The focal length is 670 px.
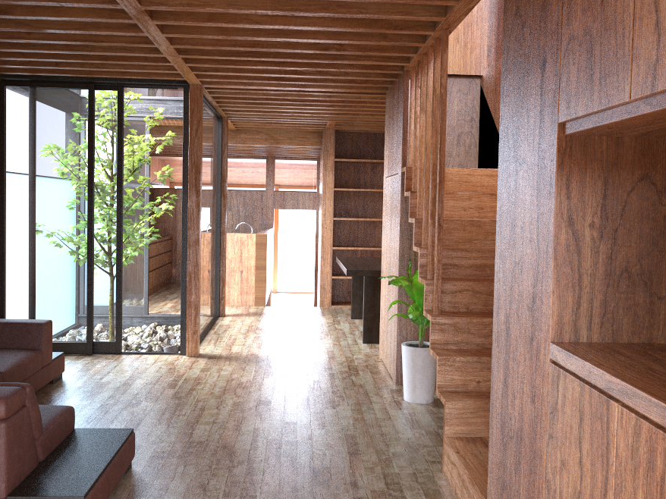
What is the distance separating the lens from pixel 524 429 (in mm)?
2190

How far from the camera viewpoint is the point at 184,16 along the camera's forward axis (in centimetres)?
368

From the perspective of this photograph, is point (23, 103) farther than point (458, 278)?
Yes

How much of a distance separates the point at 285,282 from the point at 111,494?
10399 millimetres

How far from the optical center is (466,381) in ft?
11.6

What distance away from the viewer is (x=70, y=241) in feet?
18.5

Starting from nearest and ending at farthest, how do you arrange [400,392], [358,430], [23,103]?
[358,430], [400,392], [23,103]

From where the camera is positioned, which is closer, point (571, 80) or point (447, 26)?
point (571, 80)

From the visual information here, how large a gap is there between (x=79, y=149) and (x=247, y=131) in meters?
3.56

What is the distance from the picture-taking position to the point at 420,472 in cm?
334

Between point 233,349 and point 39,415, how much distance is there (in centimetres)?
326

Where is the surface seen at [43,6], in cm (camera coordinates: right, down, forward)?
(-157, -132, 363)

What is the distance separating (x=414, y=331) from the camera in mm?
4951

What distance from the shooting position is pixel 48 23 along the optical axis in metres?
3.91

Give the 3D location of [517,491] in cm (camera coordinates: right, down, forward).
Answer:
(61, 81, 225)

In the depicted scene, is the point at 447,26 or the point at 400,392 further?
the point at 400,392

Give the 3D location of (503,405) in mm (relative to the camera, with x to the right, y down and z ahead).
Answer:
(610, 558, 2416)

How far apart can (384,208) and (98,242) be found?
2.45 meters

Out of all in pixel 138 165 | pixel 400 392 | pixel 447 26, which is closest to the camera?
pixel 447 26

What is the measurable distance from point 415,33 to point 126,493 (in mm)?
2810

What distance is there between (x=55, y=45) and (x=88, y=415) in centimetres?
241

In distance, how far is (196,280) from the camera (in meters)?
5.69

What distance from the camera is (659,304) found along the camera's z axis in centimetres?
200
